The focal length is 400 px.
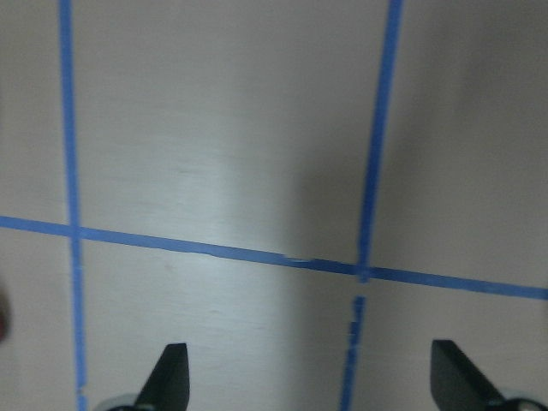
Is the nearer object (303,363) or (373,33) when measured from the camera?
(373,33)

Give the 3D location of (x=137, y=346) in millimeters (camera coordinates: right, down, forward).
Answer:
(-121, 122, 347)

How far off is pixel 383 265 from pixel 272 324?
10.5 centimetres

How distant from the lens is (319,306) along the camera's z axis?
33.2cm

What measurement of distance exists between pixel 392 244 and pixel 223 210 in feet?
0.453

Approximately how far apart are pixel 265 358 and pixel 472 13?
313mm

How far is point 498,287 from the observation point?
322mm

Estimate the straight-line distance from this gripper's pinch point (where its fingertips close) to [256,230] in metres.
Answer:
0.166

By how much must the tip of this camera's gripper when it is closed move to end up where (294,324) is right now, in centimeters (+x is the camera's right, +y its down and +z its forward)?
(0.3, 4.2, 17.6)

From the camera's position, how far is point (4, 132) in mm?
308

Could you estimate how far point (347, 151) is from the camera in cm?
30.2

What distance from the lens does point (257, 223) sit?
318mm

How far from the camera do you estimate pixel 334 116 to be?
0.297 meters

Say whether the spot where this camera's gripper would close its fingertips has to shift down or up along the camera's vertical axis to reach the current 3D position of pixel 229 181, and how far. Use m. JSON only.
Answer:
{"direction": "up", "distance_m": 0.078}

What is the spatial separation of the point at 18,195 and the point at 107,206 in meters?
0.073

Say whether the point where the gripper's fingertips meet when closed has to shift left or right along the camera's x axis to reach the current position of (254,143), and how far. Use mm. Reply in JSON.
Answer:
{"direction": "left", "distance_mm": 29}

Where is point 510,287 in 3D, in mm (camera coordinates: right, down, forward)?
(190, 65, 322)

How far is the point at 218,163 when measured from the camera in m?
0.308

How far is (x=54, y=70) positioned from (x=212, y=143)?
0.129 m

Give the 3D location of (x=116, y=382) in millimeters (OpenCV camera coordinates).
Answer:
(-144, 157, 356)

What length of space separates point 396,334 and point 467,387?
0.230m

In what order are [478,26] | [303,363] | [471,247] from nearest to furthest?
[478,26]
[471,247]
[303,363]

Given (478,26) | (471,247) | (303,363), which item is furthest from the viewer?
(303,363)

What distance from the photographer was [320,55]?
288 mm

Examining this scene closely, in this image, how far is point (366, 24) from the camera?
0.924ft

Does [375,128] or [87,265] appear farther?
[87,265]

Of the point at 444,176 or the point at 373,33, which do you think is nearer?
the point at 373,33
